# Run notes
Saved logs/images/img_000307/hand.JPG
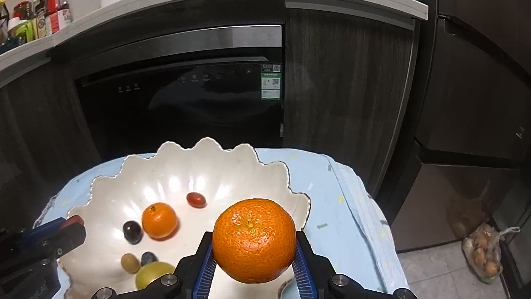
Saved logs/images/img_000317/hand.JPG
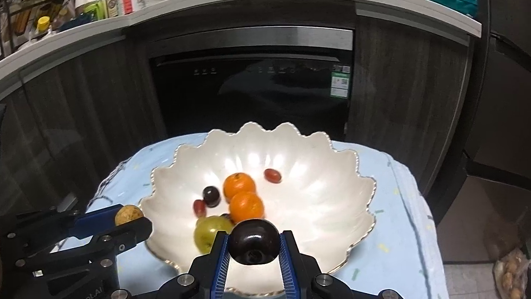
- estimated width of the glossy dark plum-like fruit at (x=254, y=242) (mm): 27
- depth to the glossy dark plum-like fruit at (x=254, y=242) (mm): 107
